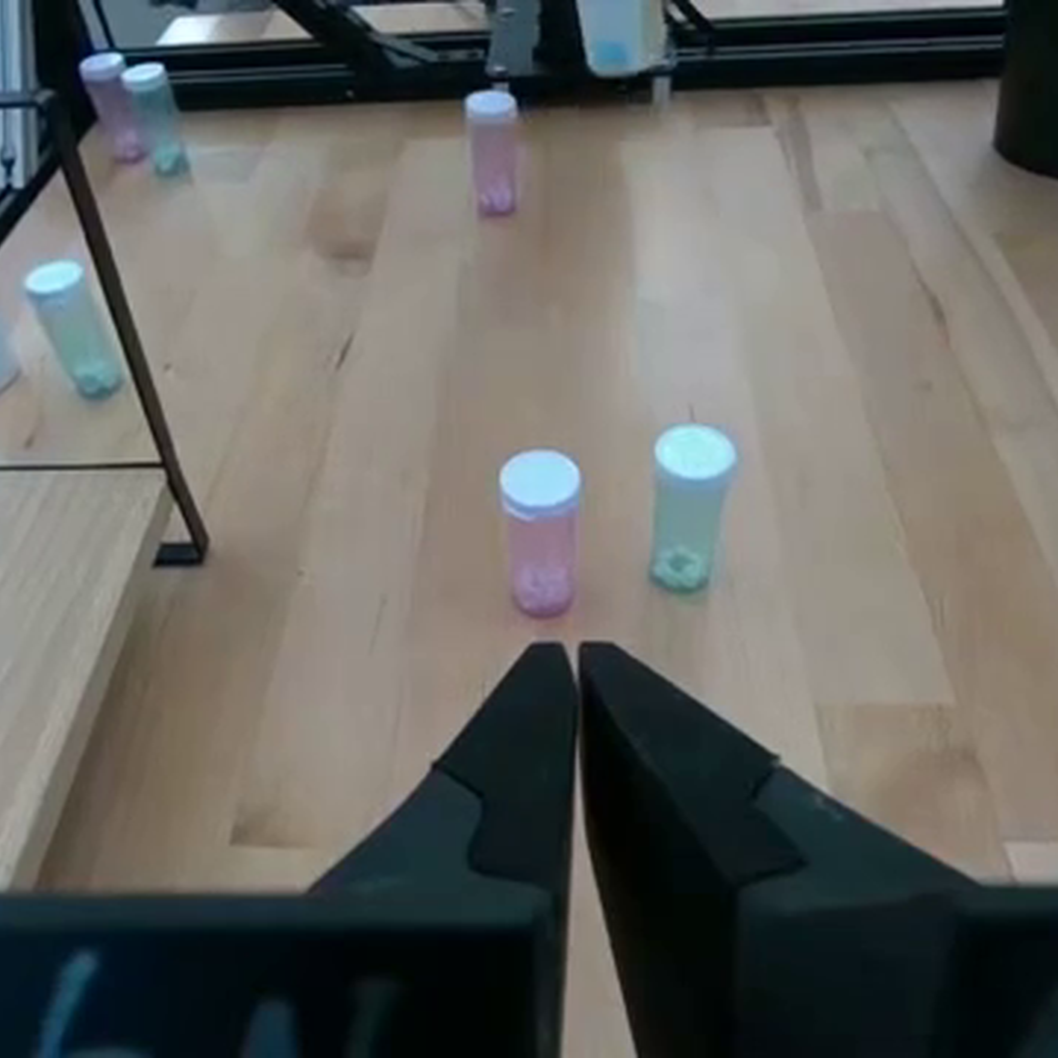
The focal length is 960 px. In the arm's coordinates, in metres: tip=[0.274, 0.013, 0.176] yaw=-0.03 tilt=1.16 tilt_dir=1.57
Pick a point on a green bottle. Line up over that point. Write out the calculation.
Green bottle: pixel (692, 509)
Going straight down, the gripper lands: below the image
Offset right in the image ≈ 0.049 m
Offset up in the image ≈ 0.173 m
Image right, in the arm's axes = (cos(yaw), sin(yaw)) = (cos(-0.03), sin(-0.03)) = (1.000, -0.030)
Image up, in the arm's axes = (-sin(yaw), cos(yaw)) = (0.030, 1.000)
Move = offset right * image right + offset up * image up = 0.049 * (1.000, -0.030) + 0.173 * (0.030, 1.000) = (0.054, 0.172) m
New position = tip + move = (0.274, 0.013) + (0.054, 0.172) = (0.328, 0.185) m
Length of the move = sqrt(0.054^2 + 0.172^2) = 0.180 m
Lined up to begin with (within 0.02 m)? 0.180 >= 0.02, so no
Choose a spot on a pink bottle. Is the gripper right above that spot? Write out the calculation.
Pink bottle: pixel (542, 530)
Going straight down, the gripper lands: below the image
Offset right in the image ≈ -0.002 m
Offset up in the image ≈ 0.163 m
Image right, in the arm's axes = (cos(yaw), sin(yaw)) = (cos(-0.03), sin(-0.03)) = (1.000, -0.030)
Image up, in the arm's axes = (-sin(yaw), cos(yaw)) = (0.030, 1.000)
Move = offset right * image right + offset up * image up = -0.002 * (1.000, -0.030) + 0.163 * (0.030, 1.000) = (0.003, 0.163) m
New position = tip + move = (0.274, 0.013) + (0.003, 0.163) = (0.277, 0.176) m
Length of the move = sqrt(0.003^2 + 0.163^2) = 0.163 m
Lined up (within 0.02 m)? 0.163 >= 0.02, so no
